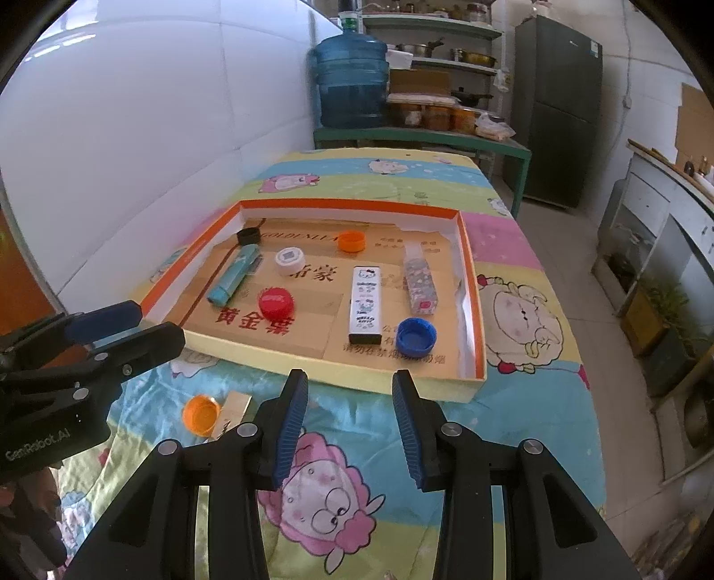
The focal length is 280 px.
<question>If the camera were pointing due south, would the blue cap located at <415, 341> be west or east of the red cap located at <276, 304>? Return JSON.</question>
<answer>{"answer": "west"}</answer>
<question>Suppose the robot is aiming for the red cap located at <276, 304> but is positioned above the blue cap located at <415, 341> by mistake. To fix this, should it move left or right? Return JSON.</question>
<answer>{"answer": "left"}</answer>
